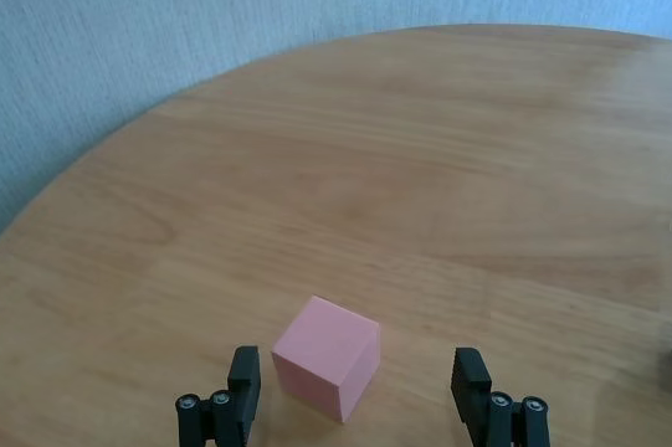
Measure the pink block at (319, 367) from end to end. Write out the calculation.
Physical span ~ 3.9 cm
Opposite edges: (301, 398), (352, 312)
Apparent span = sqrt((352 - 301)**2 + (398 - 312)**2) = 100 px
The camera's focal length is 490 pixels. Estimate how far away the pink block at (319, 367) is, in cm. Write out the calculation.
Distance = focal length * physical span / apparent span = 490 * 3.9 / 100 = 19.1 cm
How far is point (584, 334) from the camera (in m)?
0.209
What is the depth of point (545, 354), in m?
0.204
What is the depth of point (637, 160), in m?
0.290
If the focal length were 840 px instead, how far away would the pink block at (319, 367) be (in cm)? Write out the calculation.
Distance = focal length * physical span / apparent span = 840 * 3.9 / 100 = 32.8 cm
